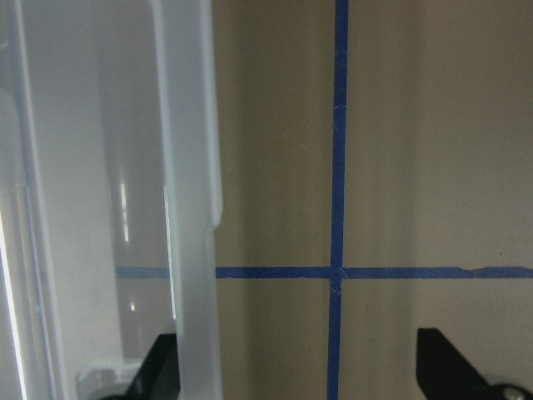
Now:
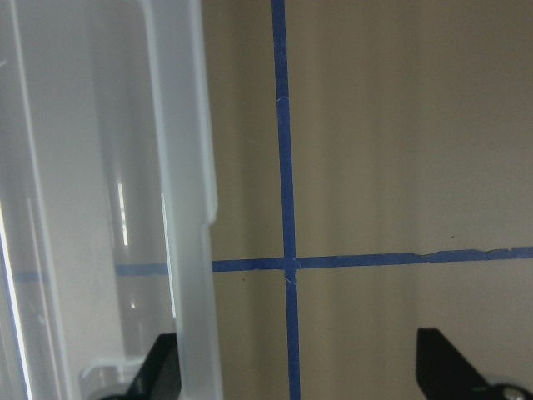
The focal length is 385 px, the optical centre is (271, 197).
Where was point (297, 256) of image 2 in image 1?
[344, 266]
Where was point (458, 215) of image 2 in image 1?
[508, 231]
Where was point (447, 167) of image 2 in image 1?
[500, 183]
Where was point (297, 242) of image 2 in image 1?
[345, 252]
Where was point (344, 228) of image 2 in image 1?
[393, 240]
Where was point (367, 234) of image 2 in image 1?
[416, 247]
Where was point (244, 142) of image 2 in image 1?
[298, 148]
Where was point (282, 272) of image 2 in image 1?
[328, 281]
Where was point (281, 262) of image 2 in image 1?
[328, 271]
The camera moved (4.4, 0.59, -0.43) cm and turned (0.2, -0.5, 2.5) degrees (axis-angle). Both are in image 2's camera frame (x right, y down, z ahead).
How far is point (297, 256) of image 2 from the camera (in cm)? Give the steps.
Same point in image 1: (344, 266)
Lens distortion: small
With the camera's turn undone = (344, 266) rotated by (-0.2, 0.5, -2.5) degrees = (351, 264)
Disparity in x = 351 - 297 = 54 px
Pixels from centre = 351 - 271 = 80 px
Depth = (focal length * move right - pixels from centre * move ahead) / disparity = (385 * 4.4 - 80 * (-0.43)) / 54 = (1694 - (-34.4)) / 54 = 1728.4 / 54 = 32.0 cm
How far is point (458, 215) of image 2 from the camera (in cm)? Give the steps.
Same point in image 1: (508, 231)
Lens distortion: small
With the camera's turn undone = (508, 231) rotated by (-0.2, 0.5, -2.5) degrees = (514, 222)
Disparity in x = 514 - 458 = 56 px
Pixels from centre = 514 - 271 = 243 px
Depth = (focal length * move right - pixels from centre * move ahead) / disparity = (385 * 4.4 - 243 * (-0.43)) / 56 = (1694 - (-104.49)) / 56 = 1798.49 / 56 = 32.1 cm
